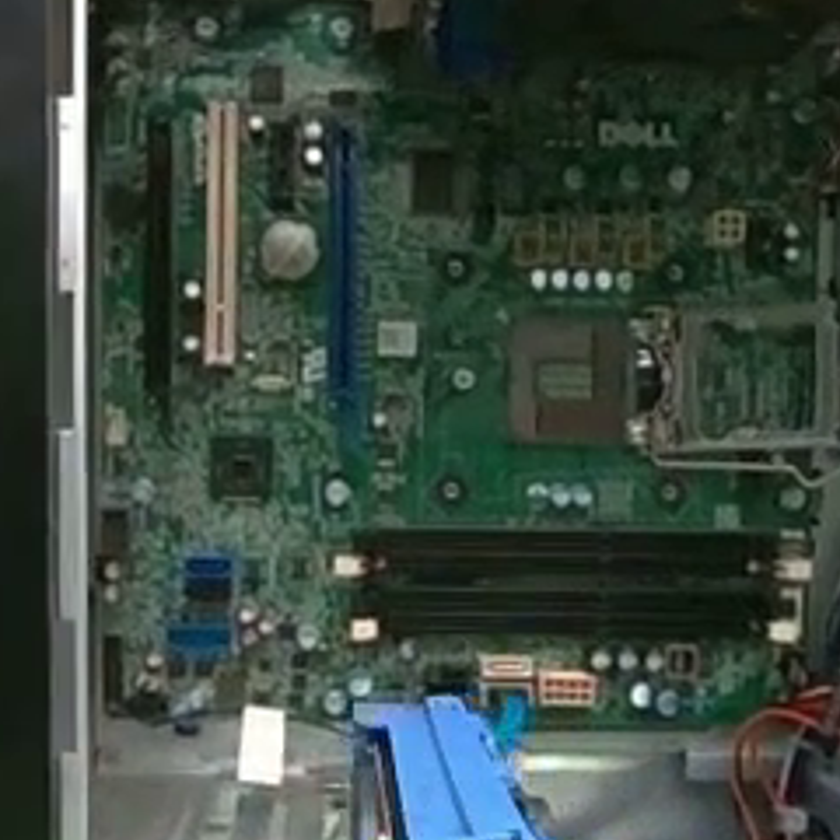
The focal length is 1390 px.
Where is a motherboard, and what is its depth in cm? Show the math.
Position in the image: (474, 351)
Edges: (469, 36), (469, 691)
Size in pixels = 691 - 36 = 655 px
Actual size ≈ 21.8 cm
Depth = focal length * actual size / size in pixels = 1390 * 21.8 / 655 = 46.3 cm
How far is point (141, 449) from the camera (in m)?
0.470
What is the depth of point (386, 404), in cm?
47.1
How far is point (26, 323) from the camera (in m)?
0.314
